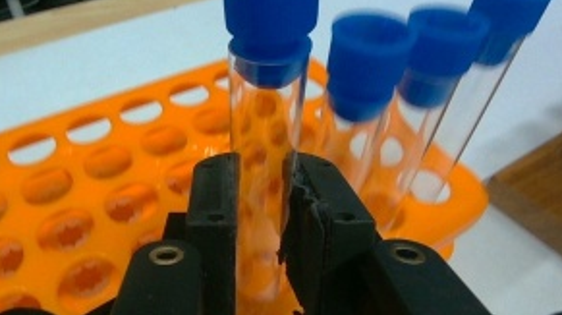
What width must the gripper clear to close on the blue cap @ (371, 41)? About 1.4 cm.
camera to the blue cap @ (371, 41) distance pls About 8.3 cm.
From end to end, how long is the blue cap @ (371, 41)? About 2.2 cm.
